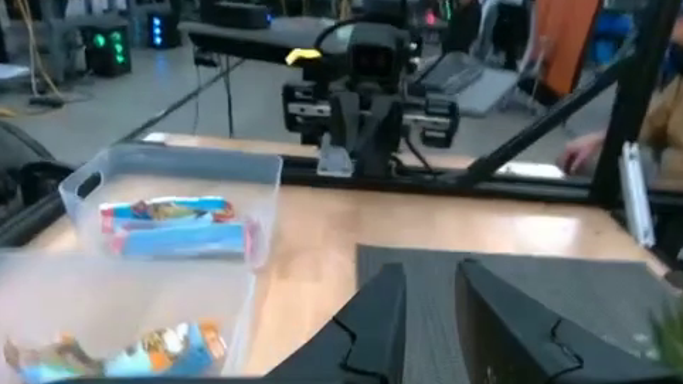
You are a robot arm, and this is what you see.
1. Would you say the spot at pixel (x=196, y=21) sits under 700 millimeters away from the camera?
no
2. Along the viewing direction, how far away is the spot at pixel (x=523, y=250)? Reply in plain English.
I'd estimate 545 millimeters.
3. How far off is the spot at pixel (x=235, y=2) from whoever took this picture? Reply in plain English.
The camera is 1134 millimeters from the spot at pixel (x=235, y=2).
